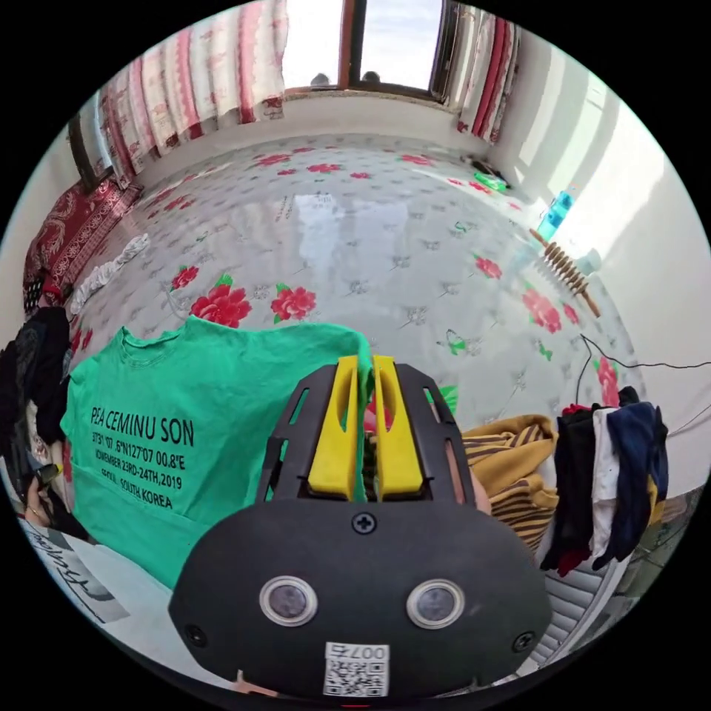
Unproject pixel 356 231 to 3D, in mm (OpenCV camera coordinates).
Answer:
(-1, -318, 437)

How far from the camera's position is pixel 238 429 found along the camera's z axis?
0.259 metres

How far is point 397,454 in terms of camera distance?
2.68 inches

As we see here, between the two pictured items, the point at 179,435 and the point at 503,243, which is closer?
the point at 179,435

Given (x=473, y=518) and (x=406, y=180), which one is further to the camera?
(x=406, y=180)

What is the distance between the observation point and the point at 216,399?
0.896 ft

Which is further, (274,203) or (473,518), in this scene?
(274,203)

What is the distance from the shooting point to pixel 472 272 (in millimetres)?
410

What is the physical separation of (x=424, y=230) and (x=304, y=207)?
1.105 ft

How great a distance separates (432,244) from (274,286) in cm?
37.8

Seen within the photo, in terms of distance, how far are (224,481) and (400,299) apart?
0.410 meters

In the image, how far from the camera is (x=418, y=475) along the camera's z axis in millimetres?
61

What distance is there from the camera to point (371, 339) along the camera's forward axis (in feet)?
1.076

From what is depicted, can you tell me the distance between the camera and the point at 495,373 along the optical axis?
12.52 inches

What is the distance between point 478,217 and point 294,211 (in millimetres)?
596

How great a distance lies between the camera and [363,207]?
1.600 feet

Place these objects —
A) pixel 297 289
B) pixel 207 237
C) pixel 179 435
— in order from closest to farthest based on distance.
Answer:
pixel 179 435, pixel 297 289, pixel 207 237

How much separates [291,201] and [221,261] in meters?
0.298

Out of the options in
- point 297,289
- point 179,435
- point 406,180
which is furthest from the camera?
point 406,180

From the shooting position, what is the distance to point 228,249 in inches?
15.87

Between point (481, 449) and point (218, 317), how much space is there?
1.530 ft

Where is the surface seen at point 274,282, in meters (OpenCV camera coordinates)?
(-0.159, -0.159, 0.364)

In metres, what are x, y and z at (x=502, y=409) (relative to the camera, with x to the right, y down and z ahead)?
(0.243, 0.074, 0.294)
